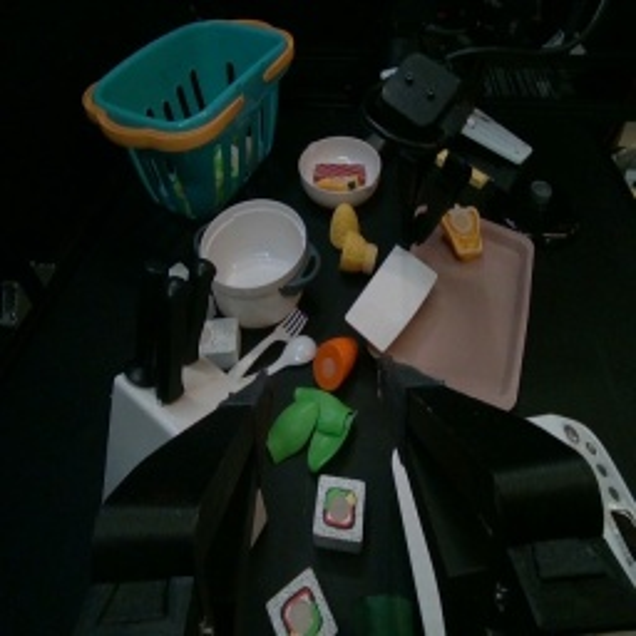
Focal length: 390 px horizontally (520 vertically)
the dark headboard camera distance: not visible
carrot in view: true
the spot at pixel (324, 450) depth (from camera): 368 millimetres
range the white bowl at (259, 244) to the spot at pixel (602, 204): 490 millimetres
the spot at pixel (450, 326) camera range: 448 millimetres
